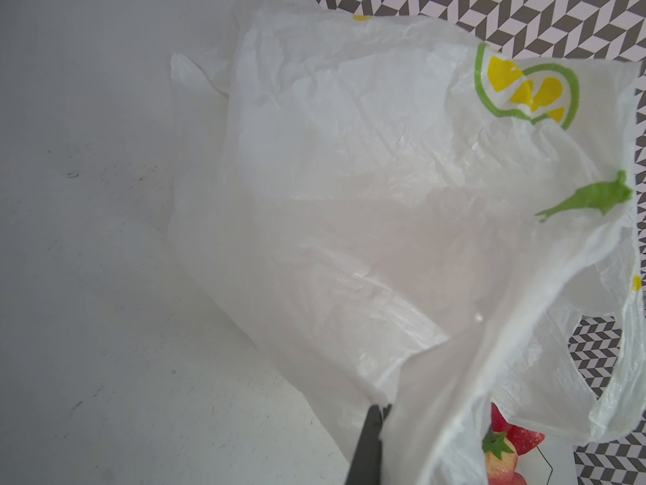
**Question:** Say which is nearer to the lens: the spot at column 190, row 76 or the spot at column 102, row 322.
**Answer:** The nearer one is the spot at column 102, row 322.

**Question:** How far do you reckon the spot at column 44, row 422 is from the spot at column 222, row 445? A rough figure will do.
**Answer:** It's about 8 cm.

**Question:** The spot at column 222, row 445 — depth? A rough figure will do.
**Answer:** It's about 18 cm away.

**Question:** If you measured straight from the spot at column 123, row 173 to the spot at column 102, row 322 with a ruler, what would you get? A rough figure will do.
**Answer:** Straight line: 8 cm.

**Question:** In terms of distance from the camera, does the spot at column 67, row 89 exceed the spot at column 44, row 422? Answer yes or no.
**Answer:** yes

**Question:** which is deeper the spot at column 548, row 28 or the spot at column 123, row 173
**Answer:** the spot at column 548, row 28

